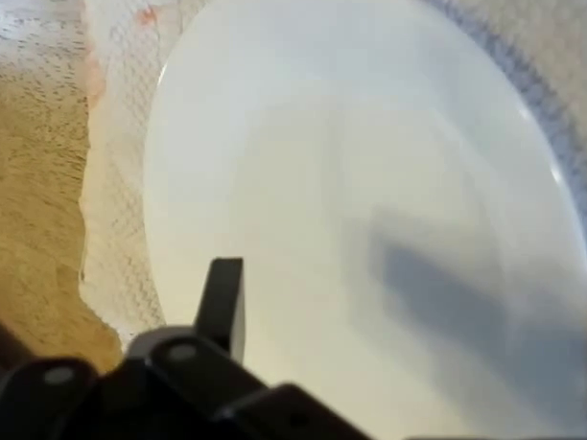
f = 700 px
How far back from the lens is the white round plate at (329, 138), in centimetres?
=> 20.8 cm
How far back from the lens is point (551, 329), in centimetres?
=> 17.0 cm
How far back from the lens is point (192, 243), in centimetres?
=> 27.1 cm
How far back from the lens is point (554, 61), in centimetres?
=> 16.0 cm
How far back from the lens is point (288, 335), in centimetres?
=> 24.3 cm
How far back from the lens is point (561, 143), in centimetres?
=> 16.4 cm
